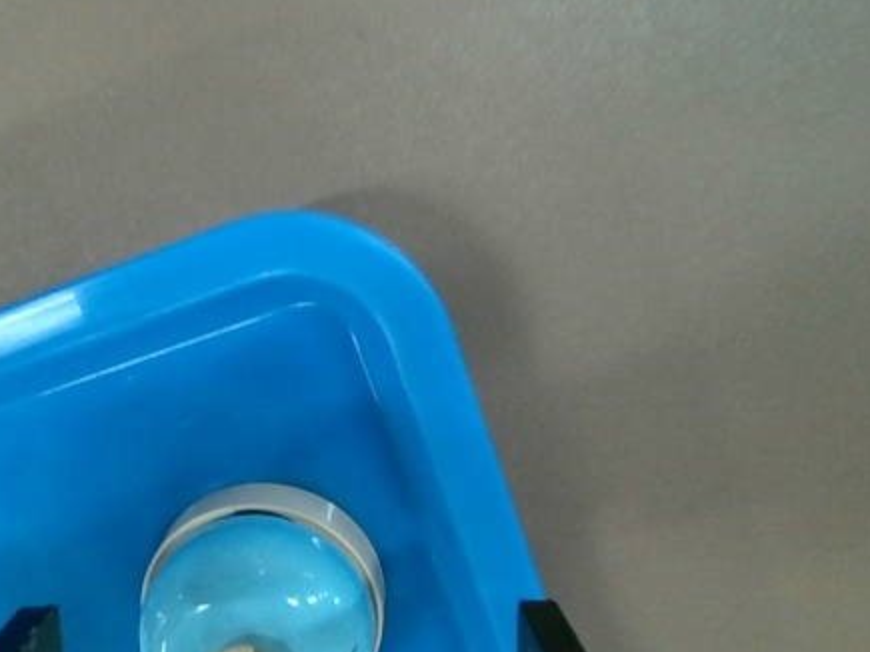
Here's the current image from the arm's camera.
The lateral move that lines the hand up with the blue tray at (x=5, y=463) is 8.1 cm left.
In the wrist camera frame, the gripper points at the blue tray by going up.
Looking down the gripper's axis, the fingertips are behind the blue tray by 5.1 cm.
